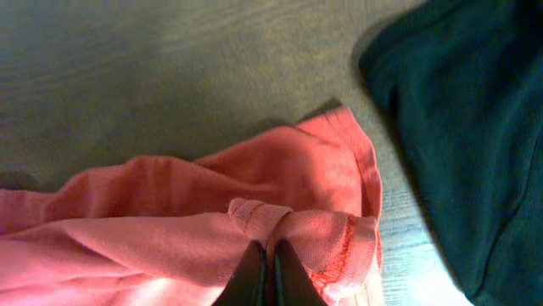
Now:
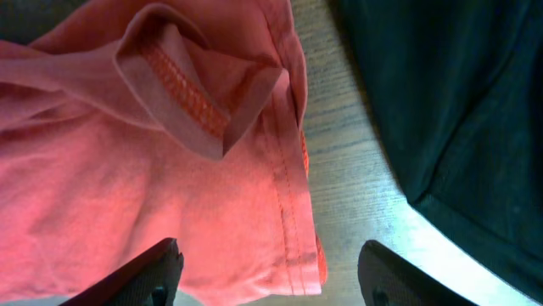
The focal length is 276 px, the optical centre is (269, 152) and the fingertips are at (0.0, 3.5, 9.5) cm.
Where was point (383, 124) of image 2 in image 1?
[441, 232]
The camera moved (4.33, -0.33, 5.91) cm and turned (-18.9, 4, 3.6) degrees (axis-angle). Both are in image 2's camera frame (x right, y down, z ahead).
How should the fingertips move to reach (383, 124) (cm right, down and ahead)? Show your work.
Same point in image 1: (441, 232)
Lens distortion: small
Corrected for the turn = (441, 232) rotated by (18.9, -4, -3.6) degrees = (412, 128)
Shift in x = 412 − 383 = 29 px
Pixels from centre = 412 − 269 = 143 px
Depth = (focal length × move right − pixels from centre × move ahead) ÷ shift = (276 × 4.33 − 143 × 5.91) ÷ 29 = (1195.08 − 845.13) ÷ 29 = 349.95 ÷ 29 = 12.1 cm
Right of the camera = (x − centre x) × depth ÷ focal length = (383 − 269) × 12.1 ÷ 276 = 5.0 cm
Down from the camera = (y − centre y) × depth ÷ focal length = (124 − 152) × 12.1 ÷ 276 = -1.2 cm
Offset = (right, down, depth) − fingertips = (5.0, -1.2, 12.1) − (0.0, 3.5, 9.5) = (5.0, -4.7, 2.6) cm
Would closing now pinch that exact spot? no
